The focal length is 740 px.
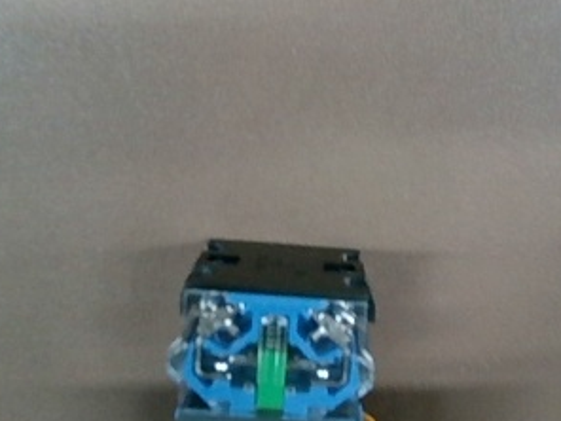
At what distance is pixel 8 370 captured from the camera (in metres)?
0.166

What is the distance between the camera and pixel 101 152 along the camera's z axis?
0.497 ft

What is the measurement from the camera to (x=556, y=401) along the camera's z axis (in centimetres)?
16.2

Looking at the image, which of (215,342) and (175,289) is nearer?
(215,342)

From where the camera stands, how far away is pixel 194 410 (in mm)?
137

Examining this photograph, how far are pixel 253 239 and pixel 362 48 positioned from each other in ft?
0.150

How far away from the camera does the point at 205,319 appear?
0.442ft

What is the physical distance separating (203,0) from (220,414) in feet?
0.256

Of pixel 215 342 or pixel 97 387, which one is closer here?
pixel 215 342

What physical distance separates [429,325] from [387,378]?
0.015 m

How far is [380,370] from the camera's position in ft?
0.534

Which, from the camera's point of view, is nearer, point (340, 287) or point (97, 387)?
point (340, 287)

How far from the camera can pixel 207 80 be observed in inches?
5.76

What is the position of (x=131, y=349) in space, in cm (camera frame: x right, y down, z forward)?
(-3.2, 3.0, 16.4)

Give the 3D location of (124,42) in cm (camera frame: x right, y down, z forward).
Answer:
(-3.0, -3.3, 14.5)

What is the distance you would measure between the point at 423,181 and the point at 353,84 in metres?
0.025

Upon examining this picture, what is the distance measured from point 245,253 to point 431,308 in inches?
1.67

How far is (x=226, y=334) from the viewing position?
0.444 feet

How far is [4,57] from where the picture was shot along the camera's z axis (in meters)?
0.147

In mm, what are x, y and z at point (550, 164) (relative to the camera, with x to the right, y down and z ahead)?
(56, -10, 147)
